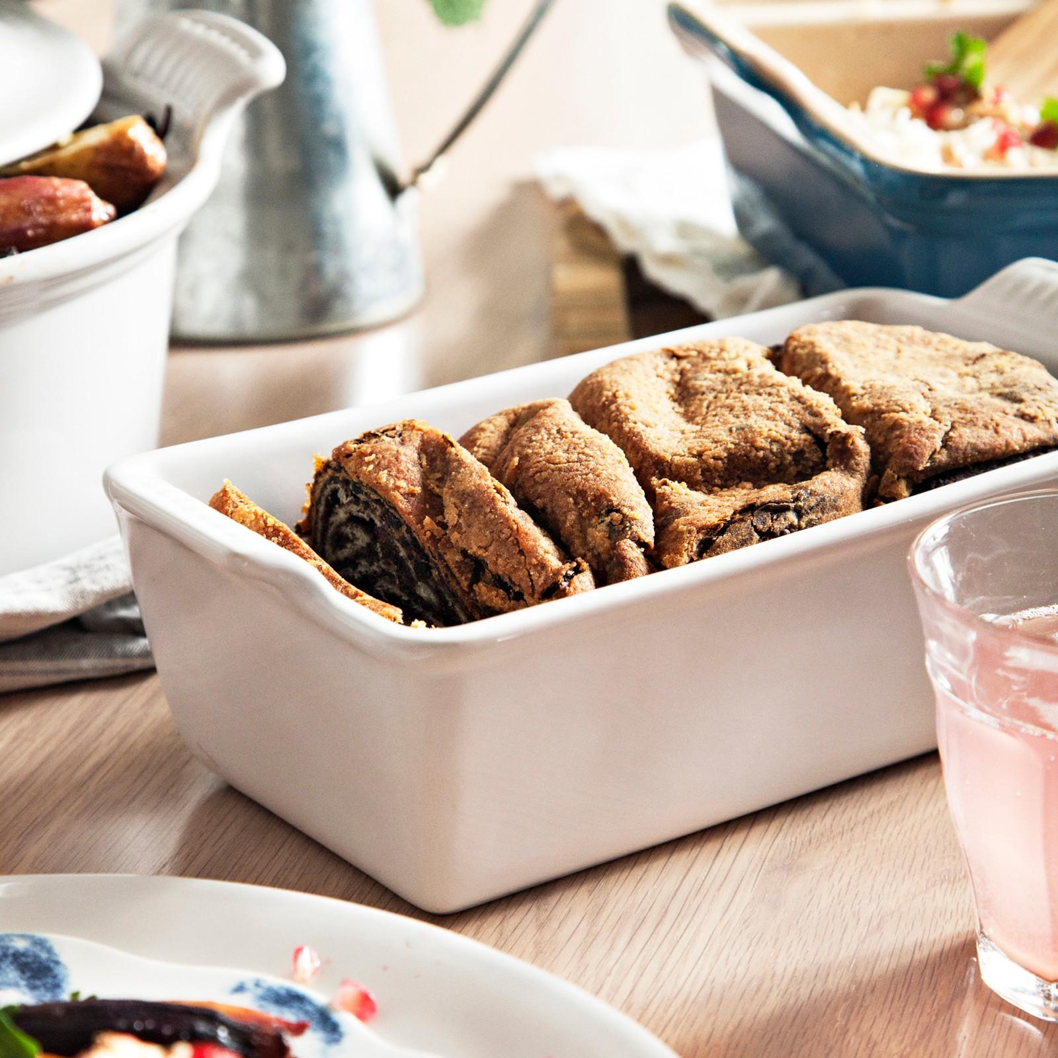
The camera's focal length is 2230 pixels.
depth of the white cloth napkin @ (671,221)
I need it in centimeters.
119.8

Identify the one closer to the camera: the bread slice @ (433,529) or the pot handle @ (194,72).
bread slice

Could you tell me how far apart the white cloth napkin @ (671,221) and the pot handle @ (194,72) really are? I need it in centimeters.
34.3

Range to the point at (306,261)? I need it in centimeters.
111.9

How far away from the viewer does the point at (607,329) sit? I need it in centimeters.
111.4

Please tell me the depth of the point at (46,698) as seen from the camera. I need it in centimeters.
80.1

